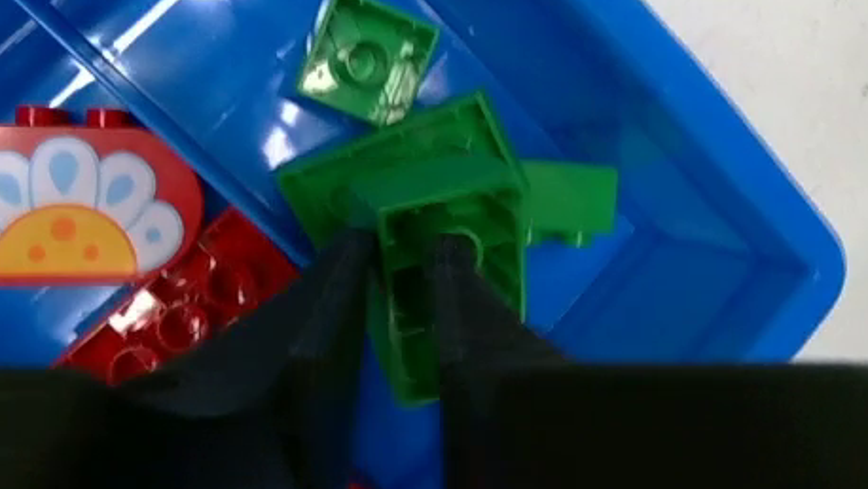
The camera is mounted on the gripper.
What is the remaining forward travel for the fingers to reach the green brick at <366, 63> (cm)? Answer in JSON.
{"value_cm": 7.3}
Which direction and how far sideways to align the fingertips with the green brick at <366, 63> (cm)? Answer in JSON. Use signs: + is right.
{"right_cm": -1.2}
